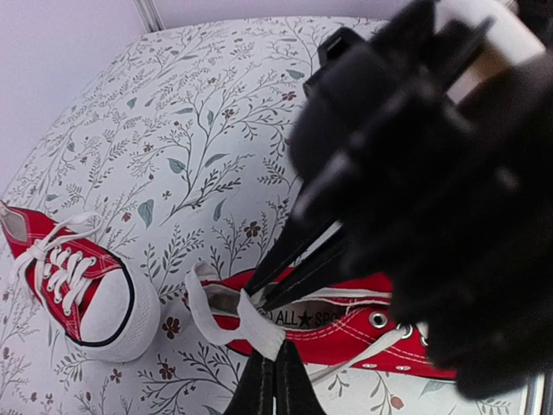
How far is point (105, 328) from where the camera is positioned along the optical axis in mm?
169

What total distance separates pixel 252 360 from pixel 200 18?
717mm

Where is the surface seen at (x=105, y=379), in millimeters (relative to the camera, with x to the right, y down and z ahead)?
(-140, 147, 188)

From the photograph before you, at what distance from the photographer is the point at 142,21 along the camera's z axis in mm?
584

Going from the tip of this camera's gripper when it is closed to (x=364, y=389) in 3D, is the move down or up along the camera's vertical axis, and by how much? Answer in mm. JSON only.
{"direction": "down", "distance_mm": 72}

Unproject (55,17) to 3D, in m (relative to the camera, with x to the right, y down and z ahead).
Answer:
(-0.415, -0.353, 0.376)

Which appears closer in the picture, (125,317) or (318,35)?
(125,317)

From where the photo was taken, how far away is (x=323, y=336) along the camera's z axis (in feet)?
0.443

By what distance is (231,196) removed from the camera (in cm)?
26.9

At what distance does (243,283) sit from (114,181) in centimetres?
23.5

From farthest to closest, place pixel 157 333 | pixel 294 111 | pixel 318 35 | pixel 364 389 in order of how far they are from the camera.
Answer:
pixel 318 35 > pixel 294 111 > pixel 157 333 > pixel 364 389

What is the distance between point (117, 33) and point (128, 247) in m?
0.555

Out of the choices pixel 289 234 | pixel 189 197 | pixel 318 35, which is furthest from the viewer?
pixel 318 35

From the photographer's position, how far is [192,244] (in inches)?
9.75

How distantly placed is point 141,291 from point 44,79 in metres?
0.492

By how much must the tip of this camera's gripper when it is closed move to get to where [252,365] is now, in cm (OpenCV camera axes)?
(-0.6, -0.6, -1.8)

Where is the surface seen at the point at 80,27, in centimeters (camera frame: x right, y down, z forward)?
(-39.4, -35.9, 43.8)

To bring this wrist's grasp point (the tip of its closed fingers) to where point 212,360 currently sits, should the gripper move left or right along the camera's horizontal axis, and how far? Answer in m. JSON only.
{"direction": "left", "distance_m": 0.045}

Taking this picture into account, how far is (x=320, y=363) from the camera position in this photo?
0.144m

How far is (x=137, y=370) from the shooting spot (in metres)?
0.191

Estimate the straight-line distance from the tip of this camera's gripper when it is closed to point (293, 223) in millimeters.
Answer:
47

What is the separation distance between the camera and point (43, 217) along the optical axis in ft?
0.801

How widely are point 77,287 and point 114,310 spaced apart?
0.164 ft

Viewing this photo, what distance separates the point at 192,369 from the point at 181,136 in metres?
0.252

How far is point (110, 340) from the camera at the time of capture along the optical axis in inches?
6.50

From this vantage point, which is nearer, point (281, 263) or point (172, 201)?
point (281, 263)

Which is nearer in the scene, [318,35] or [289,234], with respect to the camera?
[289,234]
